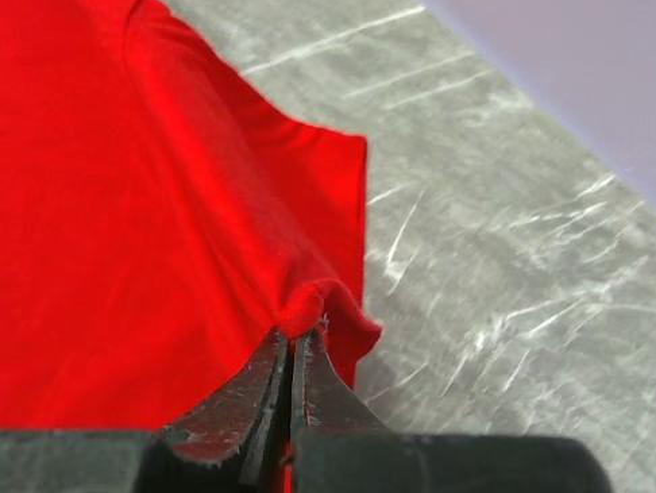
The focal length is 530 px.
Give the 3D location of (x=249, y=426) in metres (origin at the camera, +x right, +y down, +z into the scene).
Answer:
(-0.012, 0.027, 0.079)

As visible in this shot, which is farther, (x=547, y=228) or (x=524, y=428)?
(x=547, y=228)

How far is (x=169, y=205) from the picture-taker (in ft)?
0.955

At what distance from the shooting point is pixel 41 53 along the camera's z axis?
12.79 inches

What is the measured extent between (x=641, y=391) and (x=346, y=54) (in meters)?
0.257

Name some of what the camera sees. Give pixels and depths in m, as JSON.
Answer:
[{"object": "shirt", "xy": [33, 197], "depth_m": 0.292}]

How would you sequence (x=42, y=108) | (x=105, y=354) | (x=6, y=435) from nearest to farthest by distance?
(x=6, y=435) → (x=105, y=354) → (x=42, y=108)

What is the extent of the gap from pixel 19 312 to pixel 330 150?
19.0cm

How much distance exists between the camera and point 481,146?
32.2 cm

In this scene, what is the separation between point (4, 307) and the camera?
0.268 metres

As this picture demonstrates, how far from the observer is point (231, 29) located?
34.6cm

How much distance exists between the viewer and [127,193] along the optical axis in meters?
0.293

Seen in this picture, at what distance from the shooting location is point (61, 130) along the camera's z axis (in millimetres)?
306

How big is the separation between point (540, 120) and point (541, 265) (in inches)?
3.72

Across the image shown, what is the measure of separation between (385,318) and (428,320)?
2.3cm

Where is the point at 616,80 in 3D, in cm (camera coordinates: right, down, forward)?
(17.9, -10.3, 33.9)

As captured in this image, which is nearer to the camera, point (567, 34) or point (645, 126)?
point (645, 126)

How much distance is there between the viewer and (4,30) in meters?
0.332
